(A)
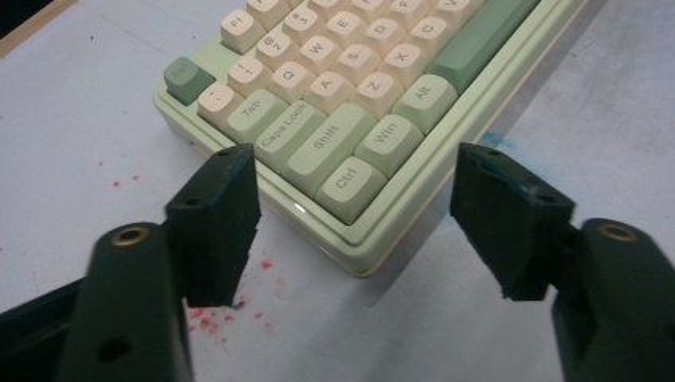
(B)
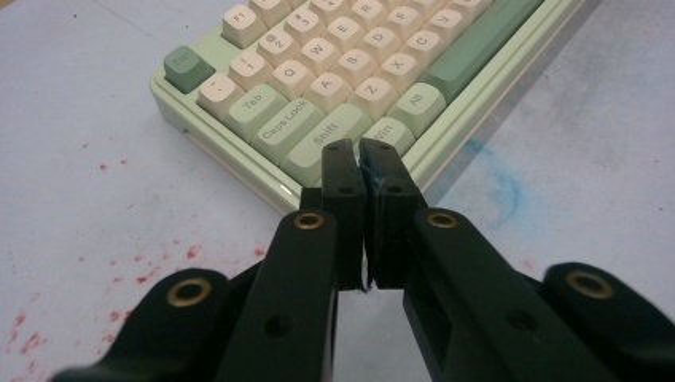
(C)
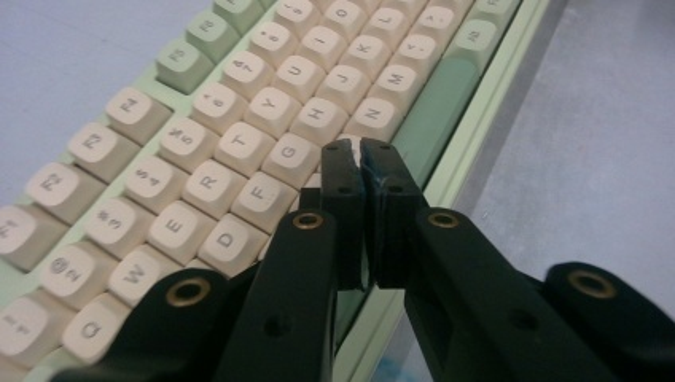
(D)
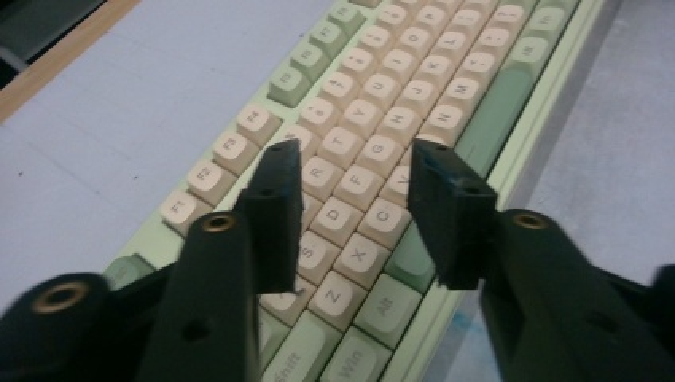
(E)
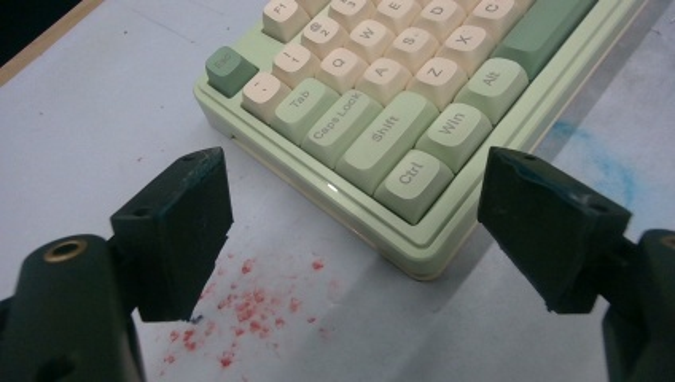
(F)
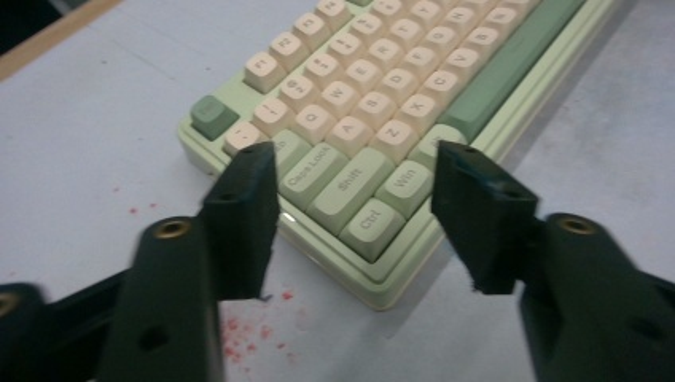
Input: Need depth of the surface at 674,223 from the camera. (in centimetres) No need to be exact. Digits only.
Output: 14
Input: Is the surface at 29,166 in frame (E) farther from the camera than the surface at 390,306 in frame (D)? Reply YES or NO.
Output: YES
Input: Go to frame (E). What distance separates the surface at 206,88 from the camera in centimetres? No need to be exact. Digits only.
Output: 16
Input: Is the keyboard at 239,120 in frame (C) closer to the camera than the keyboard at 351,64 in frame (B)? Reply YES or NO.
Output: YES
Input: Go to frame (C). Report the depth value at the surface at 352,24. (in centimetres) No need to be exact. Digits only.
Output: 15
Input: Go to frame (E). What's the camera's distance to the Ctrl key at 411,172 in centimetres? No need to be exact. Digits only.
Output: 11
